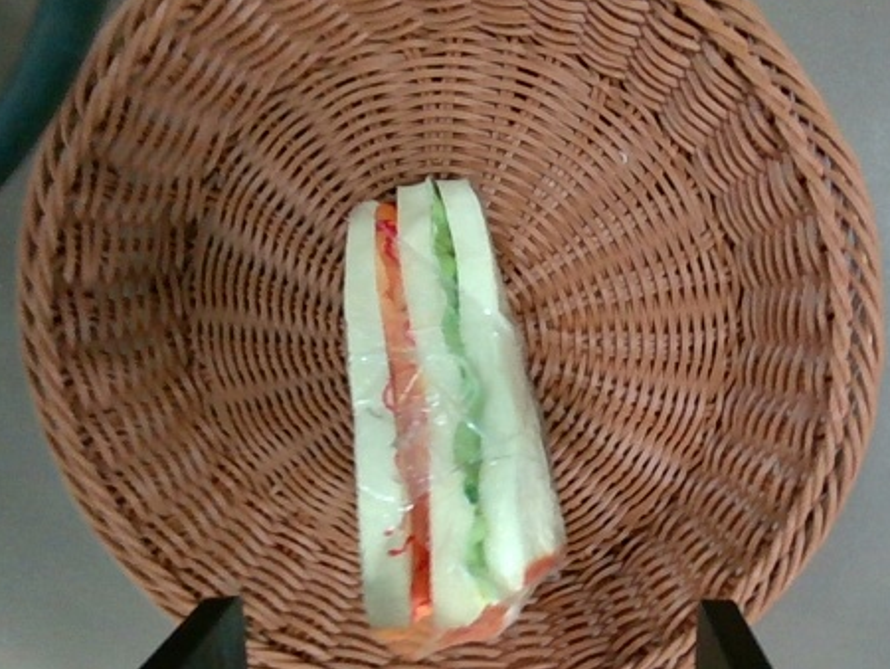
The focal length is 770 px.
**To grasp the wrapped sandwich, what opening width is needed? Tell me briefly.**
It measures about 5.5 centimetres.

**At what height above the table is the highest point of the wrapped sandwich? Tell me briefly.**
Its top is 12.9 centimetres up.

